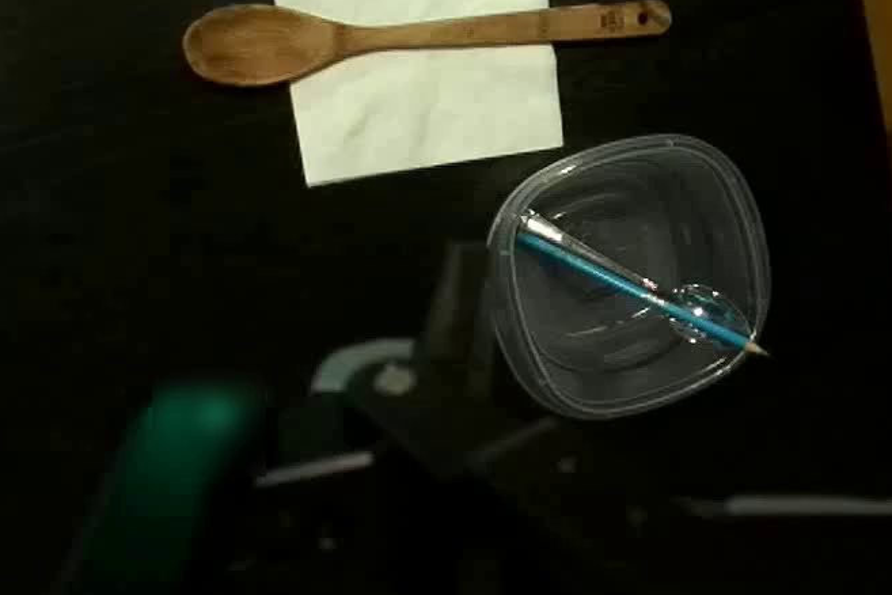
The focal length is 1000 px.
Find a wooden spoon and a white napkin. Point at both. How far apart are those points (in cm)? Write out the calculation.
Wooden spoon: pixel (452, 31), depth ≈ 61.7 cm
White napkin: pixel (432, 118), depth ≈ 61.8 cm
Gap across the image ≈ 5.5 cm
Depth gap = 61.8 - 61.7 = 0.1 cm
Distance = √(gap across the image² + depth gap²) = √(5.5² + 0.1²) = 5.5 cm
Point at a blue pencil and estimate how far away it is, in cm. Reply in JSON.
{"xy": [626, 285], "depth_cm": 62.9}
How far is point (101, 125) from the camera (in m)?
0.564
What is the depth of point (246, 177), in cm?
58.9
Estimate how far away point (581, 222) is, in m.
0.641
